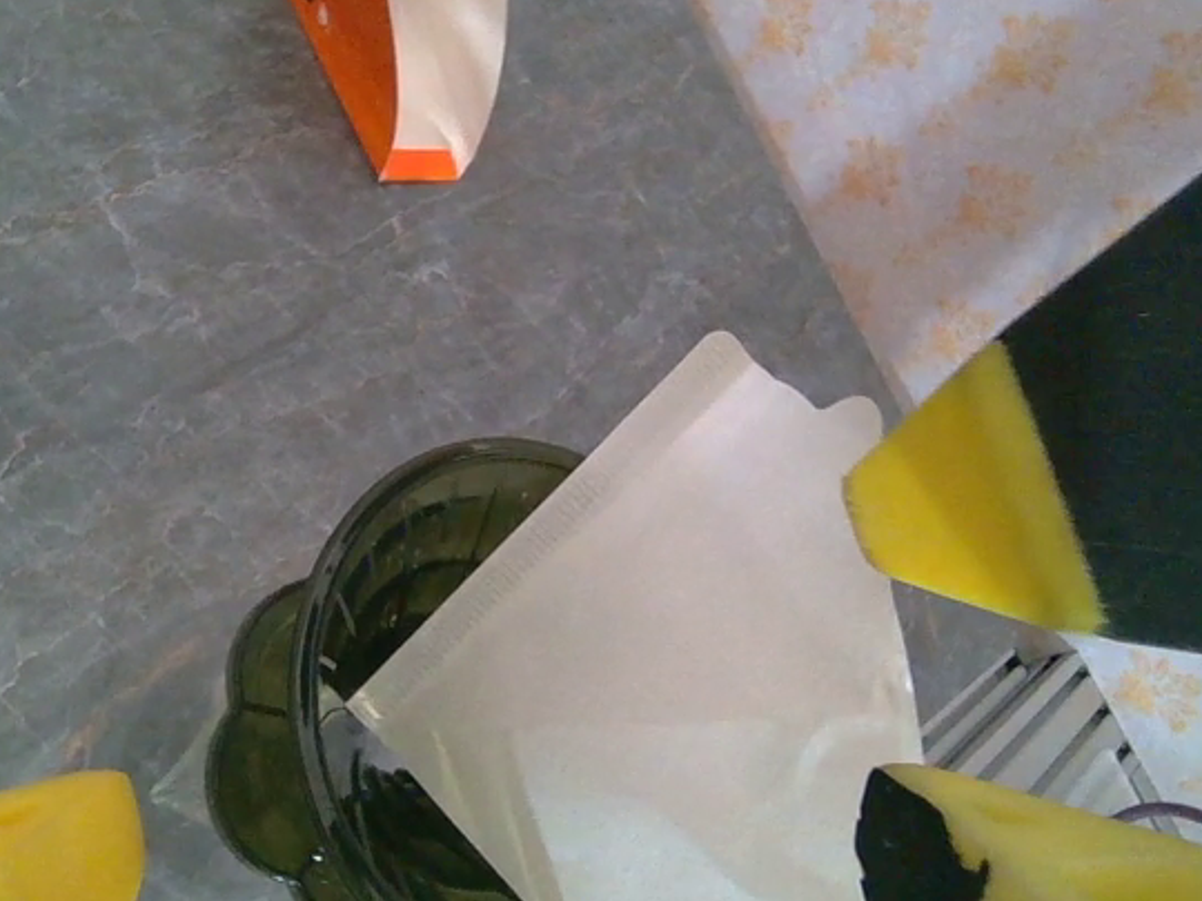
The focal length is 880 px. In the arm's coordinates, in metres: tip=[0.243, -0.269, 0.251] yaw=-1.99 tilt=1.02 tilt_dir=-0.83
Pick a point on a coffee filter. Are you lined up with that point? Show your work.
Coffee filter: pixel (675, 710)
Where the gripper would land if it went straight down: (302, 843)
Error right in the picture ≈ 0.069 m
Error up in the picture ≈ 0.025 m
Picture right, in the arm's axes = (cos(yaw), sin(yaw)) = (cos(-1.99), sin(-1.99)) = (-0.407, -0.913)
Picture up, in the arm's axes = (-sin(yaw), cos(yaw)) = (0.913, -0.407)
Move = error right · picture right + error up · picture up = 0.069 · (-0.407, -0.913) + 0.025 · (0.913, -0.407) = (-0.005, -0.073) m
Goal = tip + move = (0.243, -0.269) + (-0.005, -0.073) = (0.238, -0.342) m
Length of the move = √((-0.005)² + (-0.073)²) = 0.073 m
Lined up (within 0.02 m)? 0.073 ≥ 0.02, so no
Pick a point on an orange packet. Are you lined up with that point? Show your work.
Orange packet: pixel (399, 54)
Where the gripper would land if it went straight down: (302, 843)
Error right in the picture ≈ 0.055 m
Error up in the picture ≈ 0.334 m
Picture right, in the arm's axes = (cos(yaw), sin(yaw)) = (cos(-1.99), sin(-1.99)) = (-0.407, -0.913)
Picture up, in the arm's axes = (-sin(yaw), cos(yaw)) = (0.913, -0.407)
Move = error right · picture right + error up · picture up = 0.055 · (-0.407, -0.913) + 0.334 · (0.913, -0.407) = (0.283, -0.186) m
Goal = tip + move = (0.243, -0.269) + (0.283, -0.186) = (0.526, -0.455) m
Length of the move = √(0.283² + (-0.186)²) = 0.339 m
Lined up (within 0.02 m)? 0.339 ≥ 0.02, so no
